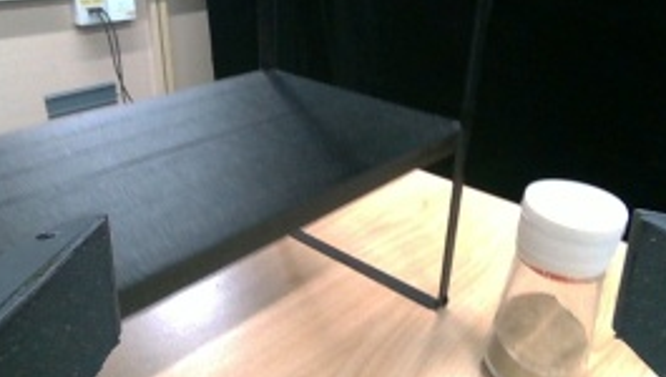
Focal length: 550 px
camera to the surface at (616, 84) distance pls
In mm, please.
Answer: 1085 millimetres
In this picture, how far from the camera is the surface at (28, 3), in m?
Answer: 1.288 metres
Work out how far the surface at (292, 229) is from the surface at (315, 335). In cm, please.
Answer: 17.2 centimetres
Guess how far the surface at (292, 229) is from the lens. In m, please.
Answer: 0.239 metres
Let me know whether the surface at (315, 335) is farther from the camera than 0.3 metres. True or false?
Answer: true
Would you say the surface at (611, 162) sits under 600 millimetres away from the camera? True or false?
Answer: false
